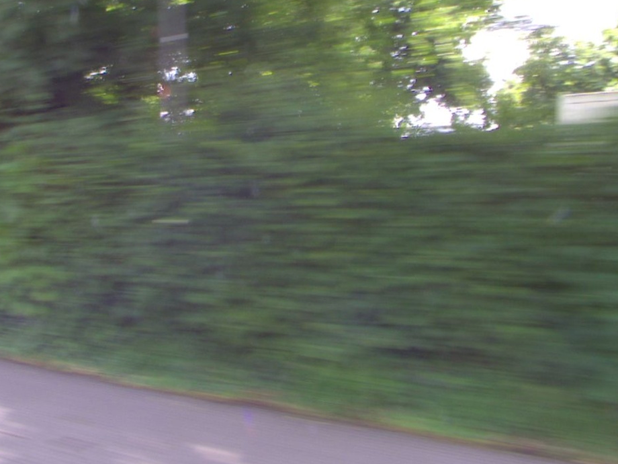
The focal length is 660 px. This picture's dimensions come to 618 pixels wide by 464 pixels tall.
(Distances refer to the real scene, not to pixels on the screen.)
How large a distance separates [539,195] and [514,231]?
26 centimetres

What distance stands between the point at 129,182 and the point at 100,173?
333 millimetres

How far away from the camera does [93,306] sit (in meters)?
5.87

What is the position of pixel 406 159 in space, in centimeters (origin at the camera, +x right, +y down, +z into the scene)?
(64, -48, 469)

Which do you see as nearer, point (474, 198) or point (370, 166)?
point (474, 198)

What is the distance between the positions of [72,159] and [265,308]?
249 centimetres

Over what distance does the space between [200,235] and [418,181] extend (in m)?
1.68

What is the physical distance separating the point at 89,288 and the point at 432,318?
3.10 metres

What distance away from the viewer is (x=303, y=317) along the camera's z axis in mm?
4993

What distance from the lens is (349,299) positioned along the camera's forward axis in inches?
200

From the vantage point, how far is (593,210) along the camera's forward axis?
4253 millimetres

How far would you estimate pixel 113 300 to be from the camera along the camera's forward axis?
590cm

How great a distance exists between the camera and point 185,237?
204 inches

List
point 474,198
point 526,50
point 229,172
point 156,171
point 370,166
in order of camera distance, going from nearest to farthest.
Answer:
point 474,198 → point 370,166 → point 229,172 → point 156,171 → point 526,50

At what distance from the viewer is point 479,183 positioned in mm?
4440

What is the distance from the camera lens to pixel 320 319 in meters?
4.93

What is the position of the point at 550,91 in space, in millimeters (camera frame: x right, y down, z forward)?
(13127, -7537, 39223)

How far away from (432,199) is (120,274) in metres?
2.64

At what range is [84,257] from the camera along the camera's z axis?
228 inches

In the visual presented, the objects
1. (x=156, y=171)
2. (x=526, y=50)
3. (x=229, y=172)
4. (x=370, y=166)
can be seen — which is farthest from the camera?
(x=526, y=50)

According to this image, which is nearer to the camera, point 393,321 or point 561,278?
point 561,278

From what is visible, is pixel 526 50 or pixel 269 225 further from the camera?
pixel 526 50

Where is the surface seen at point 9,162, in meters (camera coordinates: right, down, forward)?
(-3.00, -0.67, 6.25)
